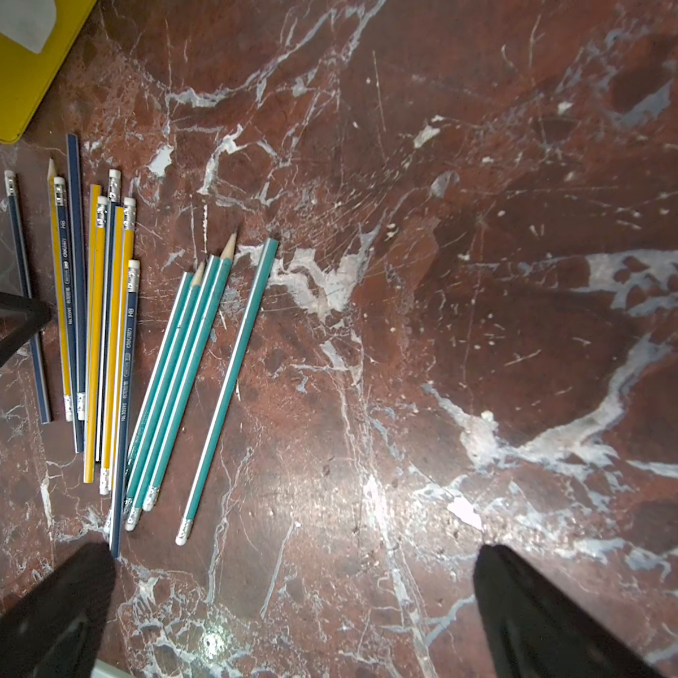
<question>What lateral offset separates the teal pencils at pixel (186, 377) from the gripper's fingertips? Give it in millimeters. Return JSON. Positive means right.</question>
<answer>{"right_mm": -67}</answer>
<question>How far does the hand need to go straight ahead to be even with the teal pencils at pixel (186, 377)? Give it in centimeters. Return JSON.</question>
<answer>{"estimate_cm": 13.7}</answer>
